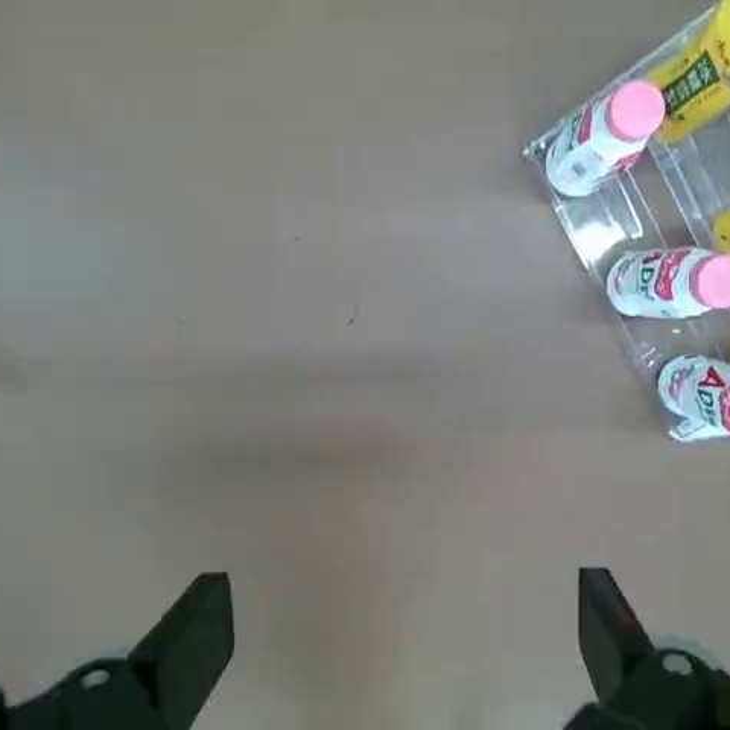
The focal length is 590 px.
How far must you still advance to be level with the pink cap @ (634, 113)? 0.286 meters.
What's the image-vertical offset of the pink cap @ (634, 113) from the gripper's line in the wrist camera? 0.204 meters up.
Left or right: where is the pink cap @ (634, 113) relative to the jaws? Right.
